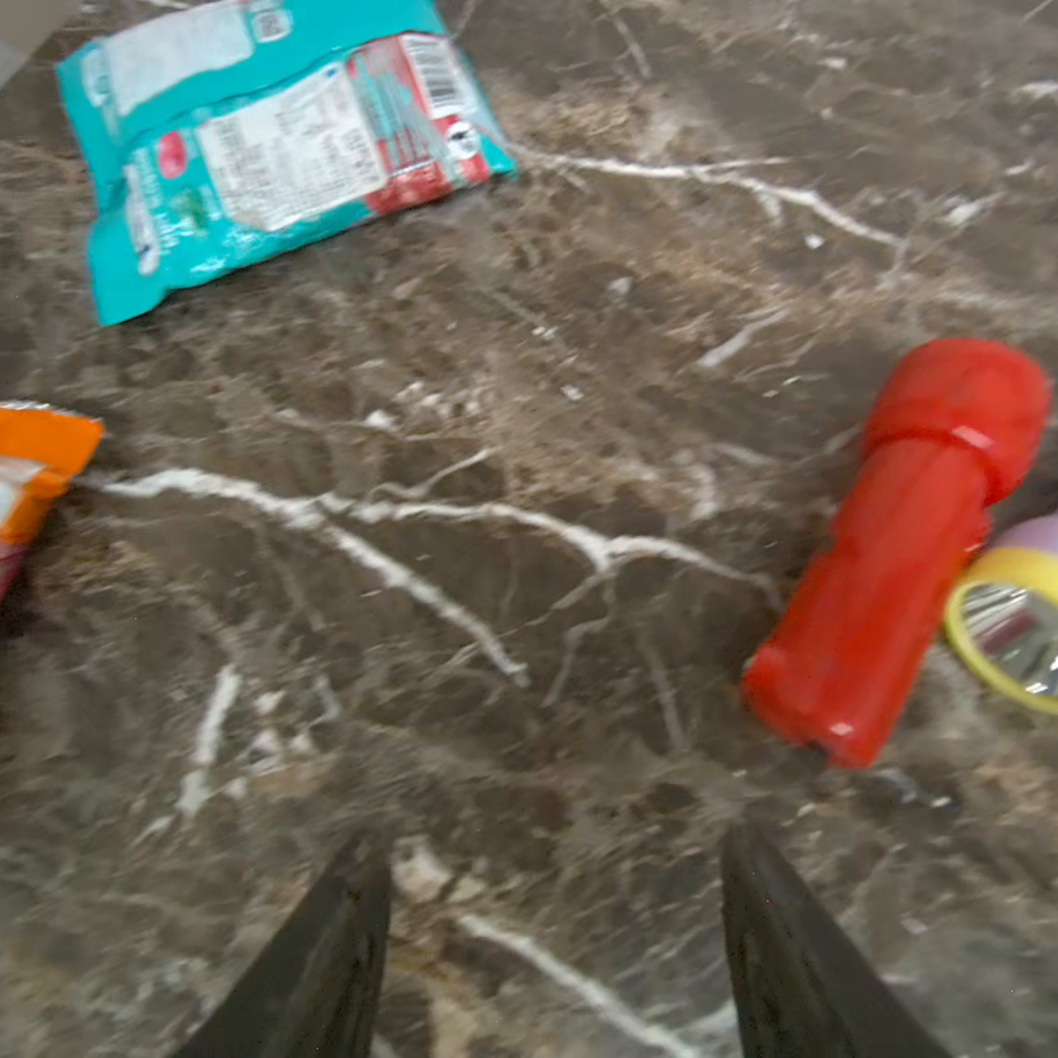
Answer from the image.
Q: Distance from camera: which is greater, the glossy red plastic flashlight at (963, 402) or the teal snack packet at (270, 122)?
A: I think the teal snack packet.
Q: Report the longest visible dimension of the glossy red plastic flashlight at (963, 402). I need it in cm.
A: That's around 12.2 cm.
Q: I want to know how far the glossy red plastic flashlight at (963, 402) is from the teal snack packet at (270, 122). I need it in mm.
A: approx 255 mm
